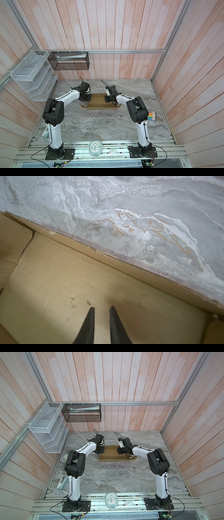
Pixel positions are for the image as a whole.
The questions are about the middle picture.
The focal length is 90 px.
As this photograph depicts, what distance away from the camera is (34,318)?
0.130 metres

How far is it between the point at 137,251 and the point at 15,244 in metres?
0.192

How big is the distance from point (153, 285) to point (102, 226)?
101 mm

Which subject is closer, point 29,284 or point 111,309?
point 111,309

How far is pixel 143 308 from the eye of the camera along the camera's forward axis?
114mm

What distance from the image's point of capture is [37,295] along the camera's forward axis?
0.136 meters

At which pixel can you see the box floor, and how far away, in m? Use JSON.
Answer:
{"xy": [75, 277], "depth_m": 0.133}

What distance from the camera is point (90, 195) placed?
0.154 meters

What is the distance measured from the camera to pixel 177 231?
0.125 m

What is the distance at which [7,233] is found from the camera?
0.405 feet

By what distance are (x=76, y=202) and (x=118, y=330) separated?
7.07 inches

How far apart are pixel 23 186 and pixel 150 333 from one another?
0.340 m

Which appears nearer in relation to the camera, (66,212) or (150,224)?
(150,224)

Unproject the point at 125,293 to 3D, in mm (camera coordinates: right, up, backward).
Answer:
(16, -38, -120)

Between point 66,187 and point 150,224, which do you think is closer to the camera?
point 150,224

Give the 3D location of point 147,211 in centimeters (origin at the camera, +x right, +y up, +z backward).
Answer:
(4.7, 6.3, -13.5)

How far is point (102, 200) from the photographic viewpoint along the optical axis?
149 millimetres

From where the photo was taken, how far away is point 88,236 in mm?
142
